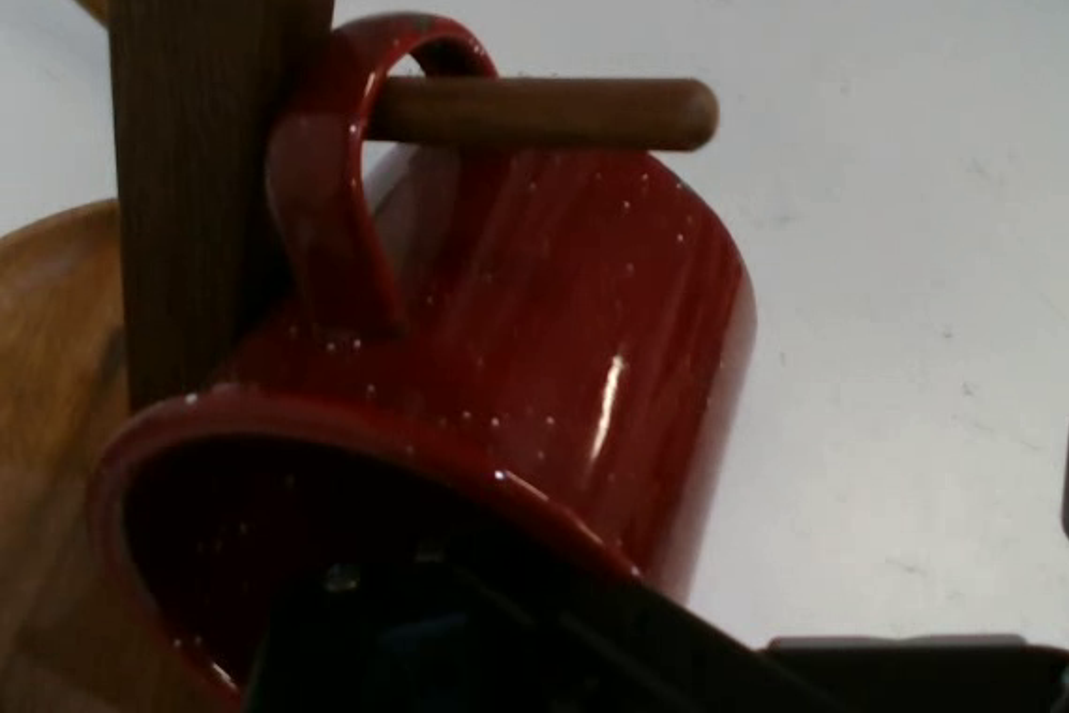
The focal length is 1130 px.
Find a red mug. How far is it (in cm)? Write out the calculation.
Location: (511, 348)
Edges: (269, 319), (695, 539)
Apparent span = √((695 - 269)² + (539 - 319)²) = 479 px
Real span ≈ 7.5 cm
Distance = focal length × real span / apparent span = 1130 × 7.5 / 479 = 17.7 cm
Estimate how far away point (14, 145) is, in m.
0.317
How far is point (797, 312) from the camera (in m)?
0.357
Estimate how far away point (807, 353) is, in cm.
34.8
